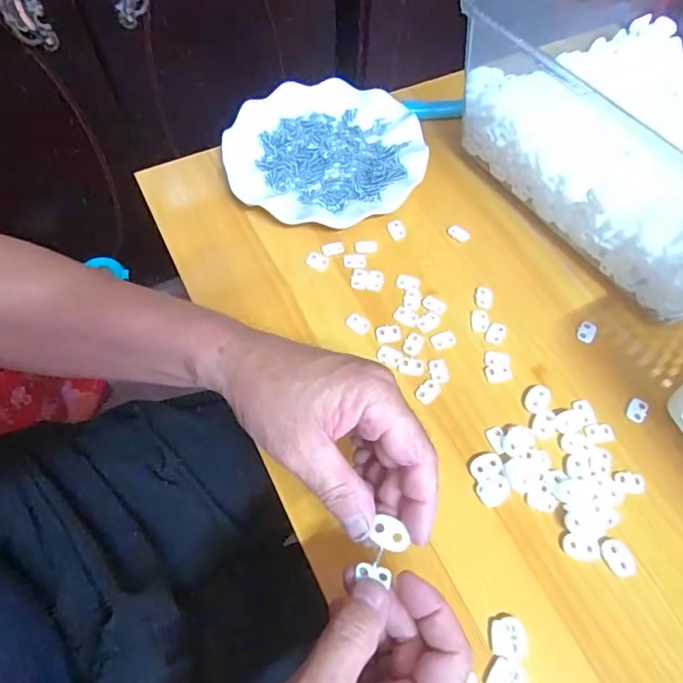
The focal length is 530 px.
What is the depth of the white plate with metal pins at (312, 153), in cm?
49.9
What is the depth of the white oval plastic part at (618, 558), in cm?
33.6
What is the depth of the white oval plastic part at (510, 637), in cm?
31.3
